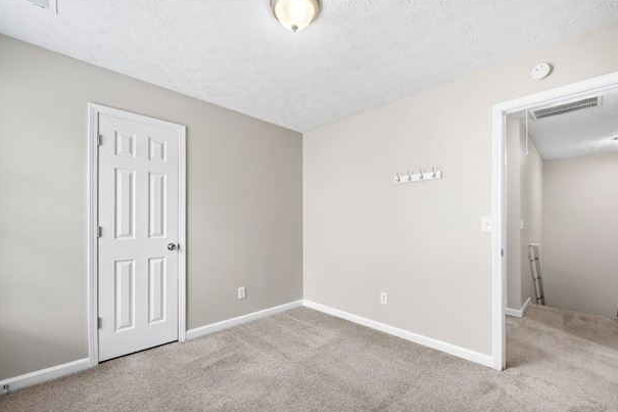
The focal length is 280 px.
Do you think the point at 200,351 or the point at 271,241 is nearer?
the point at 200,351

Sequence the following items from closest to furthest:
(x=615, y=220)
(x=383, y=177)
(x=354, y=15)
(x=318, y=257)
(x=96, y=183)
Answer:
1. (x=354, y=15)
2. (x=96, y=183)
3. (x=383, y=177)
4. (x=318, y=257)
5. (x=615, y=220)

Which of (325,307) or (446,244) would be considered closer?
(446,244)

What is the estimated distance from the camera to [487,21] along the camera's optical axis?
1.83 meters

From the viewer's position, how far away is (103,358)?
7.59 ft

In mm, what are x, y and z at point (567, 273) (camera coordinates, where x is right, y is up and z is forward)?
(4803, -1257, 5191)

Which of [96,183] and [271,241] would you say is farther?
[271,241]

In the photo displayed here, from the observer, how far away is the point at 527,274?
4.19 m

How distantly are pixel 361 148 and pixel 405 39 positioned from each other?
1476mm

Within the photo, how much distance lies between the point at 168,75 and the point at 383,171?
7.63 ft

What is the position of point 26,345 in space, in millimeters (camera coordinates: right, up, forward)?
(-2054, -1009, 1994)

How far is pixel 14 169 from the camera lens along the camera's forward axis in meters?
1.99

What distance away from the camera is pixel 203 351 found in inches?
102

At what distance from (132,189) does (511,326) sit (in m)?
4.30

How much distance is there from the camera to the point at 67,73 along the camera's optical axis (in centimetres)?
222

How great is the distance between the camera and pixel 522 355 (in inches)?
98.6

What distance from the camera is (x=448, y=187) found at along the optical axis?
262 centimetres

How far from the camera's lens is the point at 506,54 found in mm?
2195

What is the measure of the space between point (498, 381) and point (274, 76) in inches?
120

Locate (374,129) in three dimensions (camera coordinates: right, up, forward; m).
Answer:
(0.76, 0.89, 3.25)

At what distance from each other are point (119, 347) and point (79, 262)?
2.68 ft

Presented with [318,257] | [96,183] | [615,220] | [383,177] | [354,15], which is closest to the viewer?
[354,15]

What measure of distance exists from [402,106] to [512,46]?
1.04 meters
